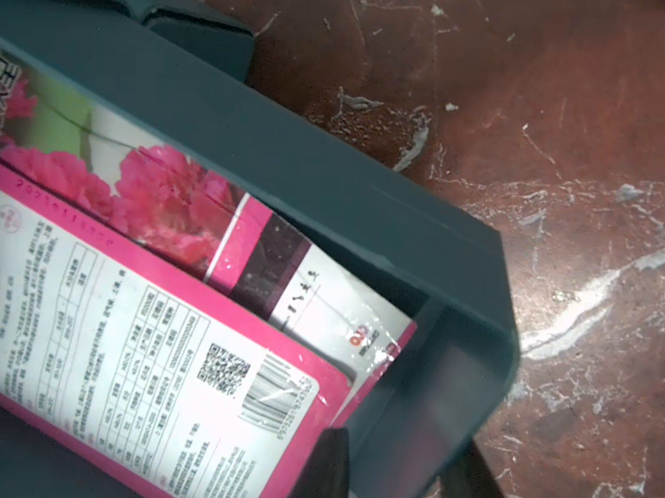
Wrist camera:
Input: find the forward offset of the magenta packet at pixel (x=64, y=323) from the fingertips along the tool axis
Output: 6.6cm
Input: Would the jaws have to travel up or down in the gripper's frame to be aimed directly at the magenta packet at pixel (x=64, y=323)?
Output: down
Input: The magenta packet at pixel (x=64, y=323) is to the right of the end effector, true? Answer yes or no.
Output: no
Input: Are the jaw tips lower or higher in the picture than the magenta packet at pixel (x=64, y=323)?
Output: lower
